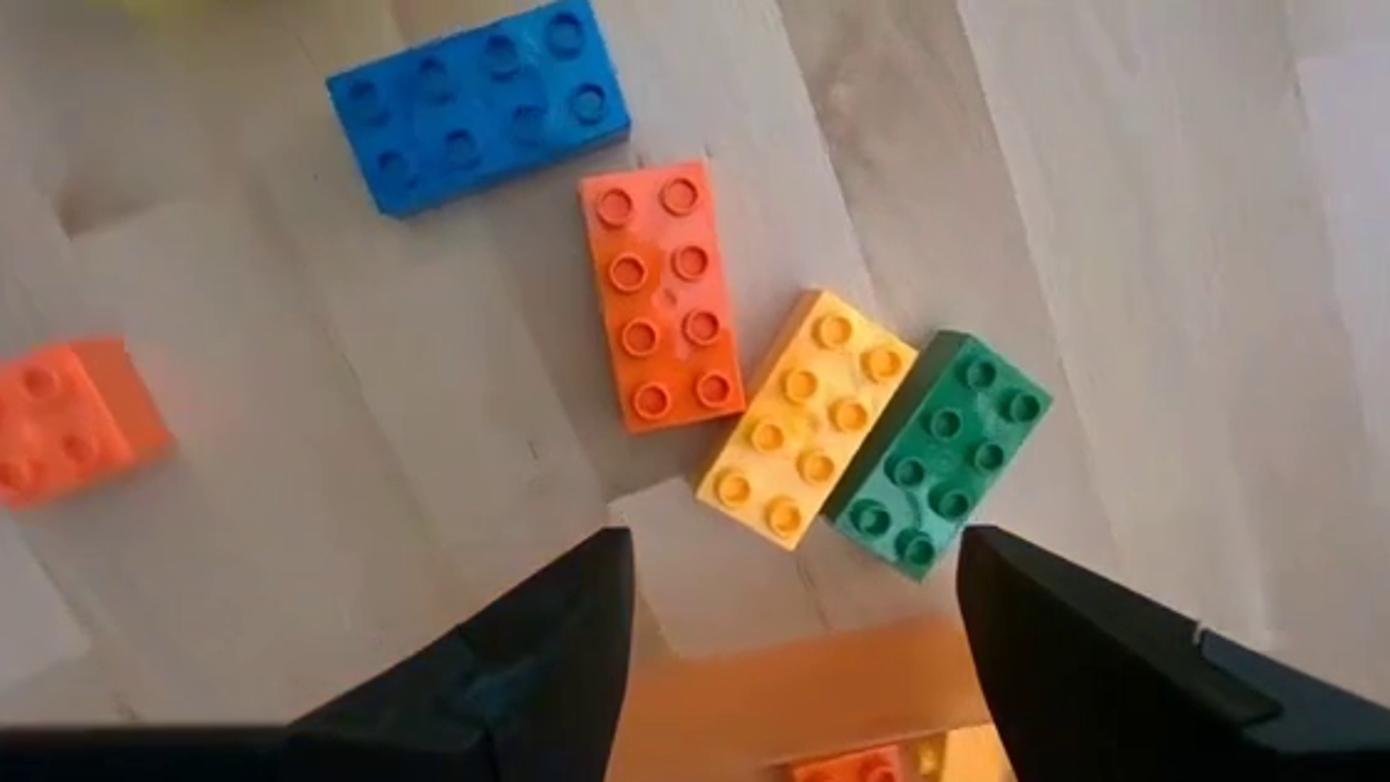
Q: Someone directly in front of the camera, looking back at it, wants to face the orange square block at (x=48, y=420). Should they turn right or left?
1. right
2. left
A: 1
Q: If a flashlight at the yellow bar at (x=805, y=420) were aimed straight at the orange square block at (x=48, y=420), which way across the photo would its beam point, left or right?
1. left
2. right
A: 1
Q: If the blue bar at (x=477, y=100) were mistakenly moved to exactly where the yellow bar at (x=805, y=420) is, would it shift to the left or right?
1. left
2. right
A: 2
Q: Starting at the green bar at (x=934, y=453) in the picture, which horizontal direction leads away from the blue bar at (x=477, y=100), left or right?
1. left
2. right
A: 2
